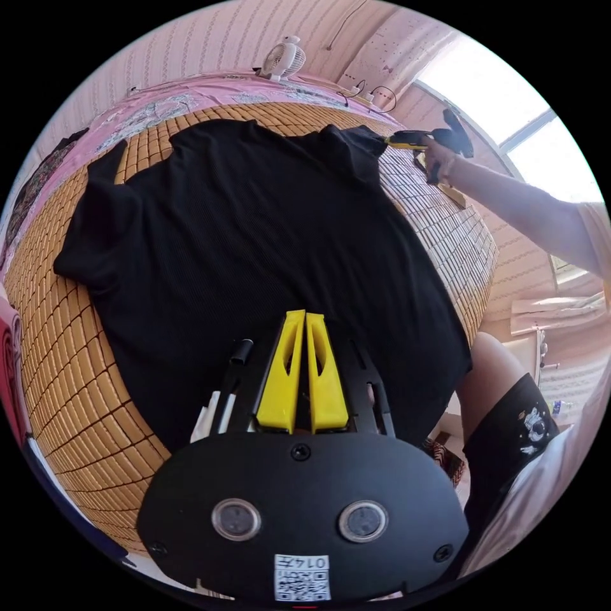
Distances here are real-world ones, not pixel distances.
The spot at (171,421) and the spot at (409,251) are 0.359m apart.
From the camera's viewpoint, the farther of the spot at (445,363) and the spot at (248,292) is the spot at (445,363).
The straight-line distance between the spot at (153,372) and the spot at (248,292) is 0.120m.
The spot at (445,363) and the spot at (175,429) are 0.354m apart.
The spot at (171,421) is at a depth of 0.116m.
